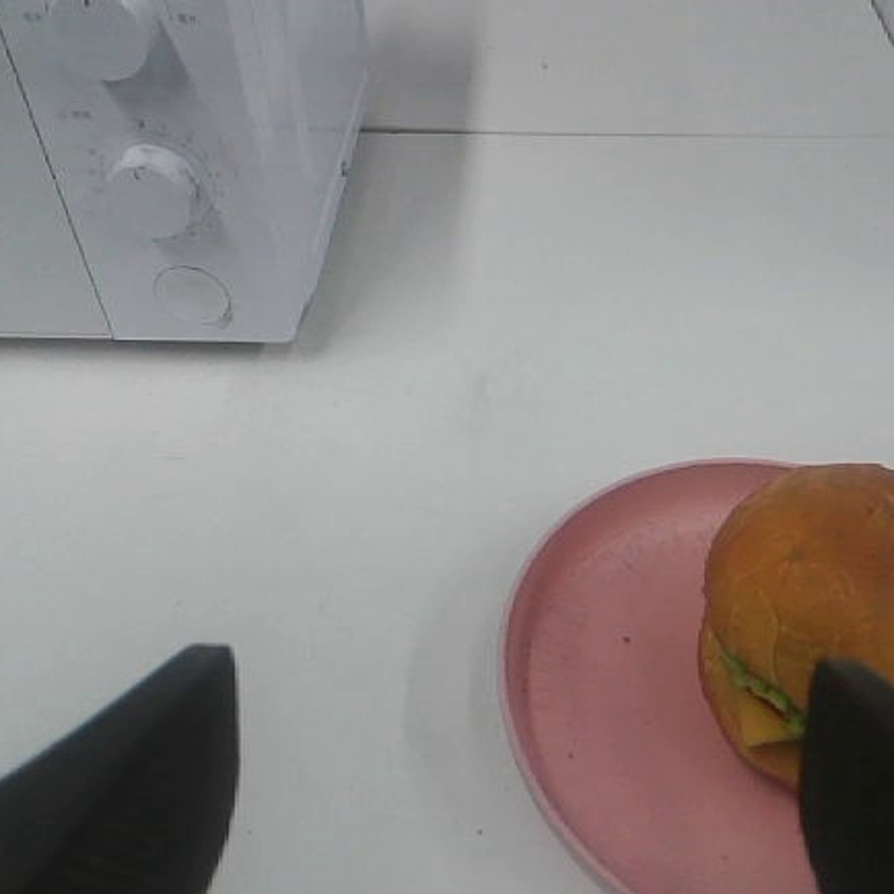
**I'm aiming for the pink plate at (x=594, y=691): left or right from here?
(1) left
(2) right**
2

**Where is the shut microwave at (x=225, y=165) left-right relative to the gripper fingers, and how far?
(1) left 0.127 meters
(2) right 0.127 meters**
1

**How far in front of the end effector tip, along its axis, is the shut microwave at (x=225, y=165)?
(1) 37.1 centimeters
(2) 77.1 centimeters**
1

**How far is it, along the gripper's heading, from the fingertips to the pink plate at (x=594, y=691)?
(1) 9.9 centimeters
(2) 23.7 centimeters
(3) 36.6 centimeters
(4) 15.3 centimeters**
2

